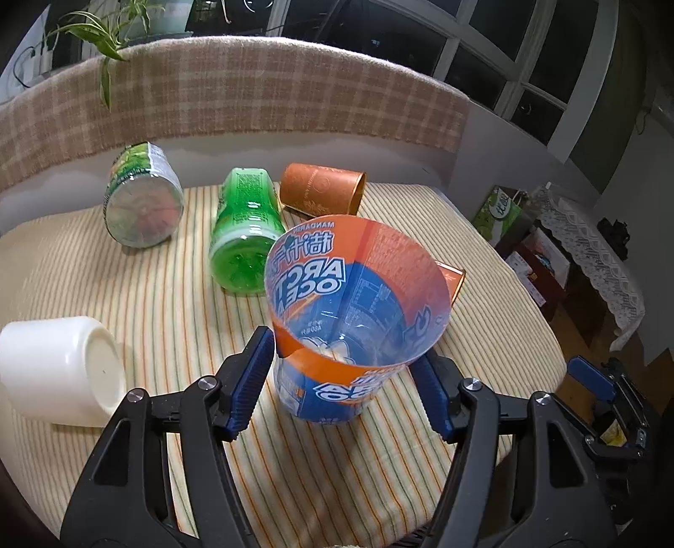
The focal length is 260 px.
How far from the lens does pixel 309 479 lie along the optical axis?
12.6cm

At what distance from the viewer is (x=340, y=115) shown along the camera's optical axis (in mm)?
335

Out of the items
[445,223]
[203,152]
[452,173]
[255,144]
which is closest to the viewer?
[203,152]

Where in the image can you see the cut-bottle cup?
(354, 312)

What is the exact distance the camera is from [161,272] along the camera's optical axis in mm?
197

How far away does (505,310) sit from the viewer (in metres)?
0.283

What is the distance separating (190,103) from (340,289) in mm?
294

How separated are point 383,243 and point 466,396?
0.238 feet

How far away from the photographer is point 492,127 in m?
0.458

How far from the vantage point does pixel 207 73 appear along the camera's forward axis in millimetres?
212

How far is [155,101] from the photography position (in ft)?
0.670

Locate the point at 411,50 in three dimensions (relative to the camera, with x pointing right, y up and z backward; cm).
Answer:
(36.9, 107.6, -91.2)

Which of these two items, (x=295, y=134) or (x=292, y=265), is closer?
(x=292, y=265)

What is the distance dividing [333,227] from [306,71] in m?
0.278

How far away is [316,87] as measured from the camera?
28.4 cm

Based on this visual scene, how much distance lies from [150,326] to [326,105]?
33.8 centimetres

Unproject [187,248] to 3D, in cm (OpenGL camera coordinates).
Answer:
(-14.7, 1.8, -22.4)

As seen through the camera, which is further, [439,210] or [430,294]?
[439,210]

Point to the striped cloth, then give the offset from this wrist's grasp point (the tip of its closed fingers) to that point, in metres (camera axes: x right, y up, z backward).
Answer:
(147,290), offset (-0.165, 0.014, -0.051)
